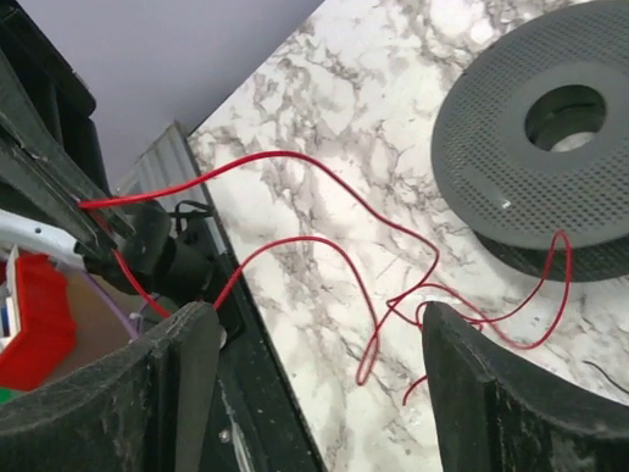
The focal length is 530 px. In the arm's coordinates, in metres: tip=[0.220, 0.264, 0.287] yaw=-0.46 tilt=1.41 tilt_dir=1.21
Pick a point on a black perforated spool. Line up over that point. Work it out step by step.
Black perforated spool: at (612, 71)
Where the gripper would land: (546, 444)
Gap right in the image ≈ 0.105 m
Gap up in the image ≈ 0.223 m
Image right, in the arm's axes = (cos(yaw), sin(yaw)) = (cos(-0.46), sin(-0.46)) = (0.896, -0.444)
Image up, in the arm's axes = (-sin(yaw), cos(yaw)) = (0.444, 0.896)
Move = gap right · image right + gap up · image up = 0.105 · (0.896, -0.444) + 0.223 · (0.444, 0.896) = (0.193, 0.153) m
Target = tip + move = (0.220, 0.264) + (0.193, 0.153) = (0.413, 0.417) m
Distance to move = √(0.193² + 0.153²) = 0.246 m
Lined up already (within 0.02 m)? 0.246 ≥ 0.02, so no
